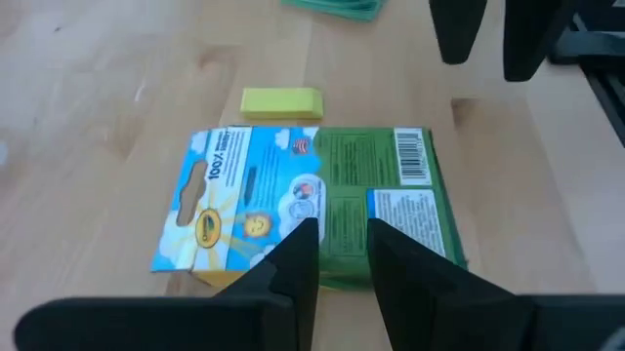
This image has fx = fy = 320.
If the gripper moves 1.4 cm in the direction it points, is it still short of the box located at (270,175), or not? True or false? True
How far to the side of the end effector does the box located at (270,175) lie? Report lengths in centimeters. Left: 2.9 cm
